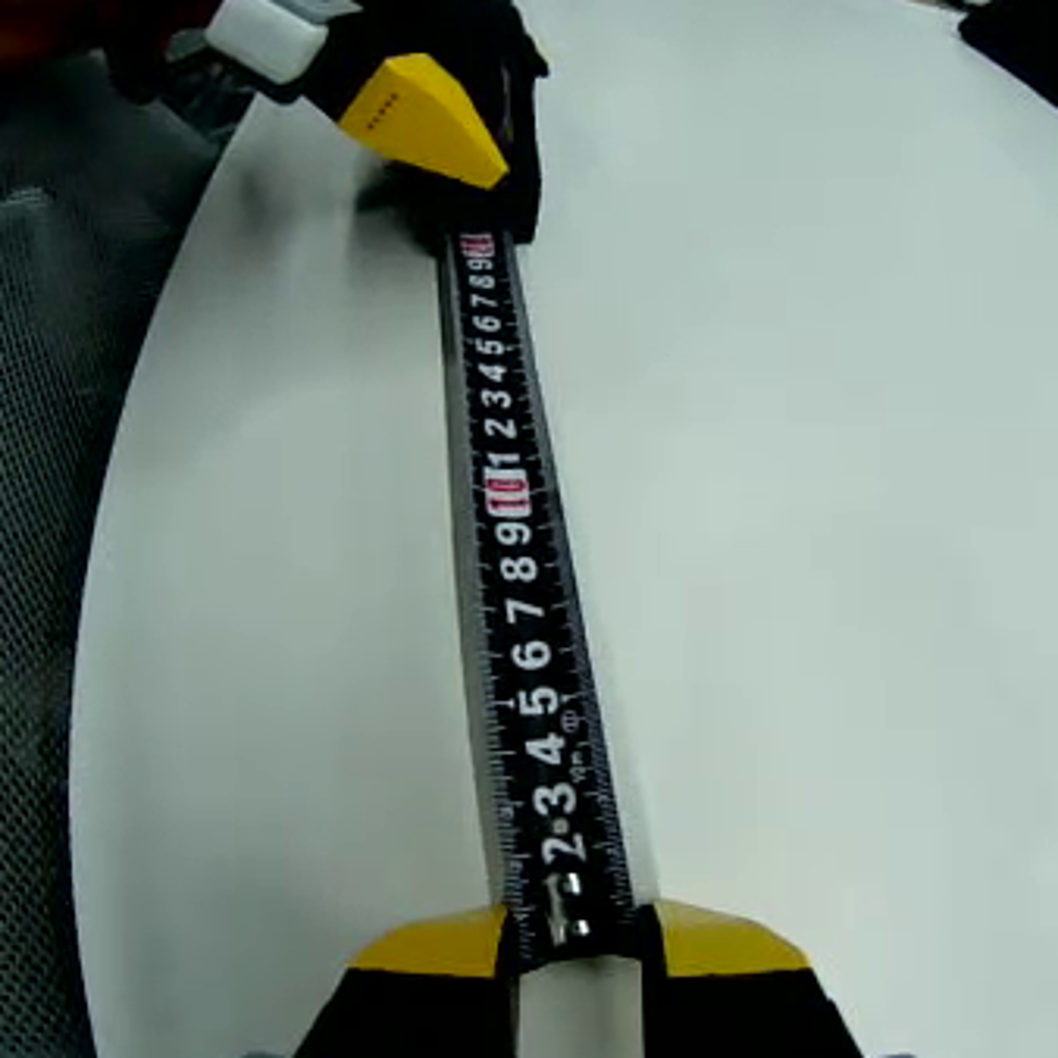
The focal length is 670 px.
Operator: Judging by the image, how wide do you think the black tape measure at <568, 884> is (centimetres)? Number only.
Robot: 2.2
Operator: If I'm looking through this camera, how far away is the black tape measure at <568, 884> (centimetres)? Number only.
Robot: 11.4
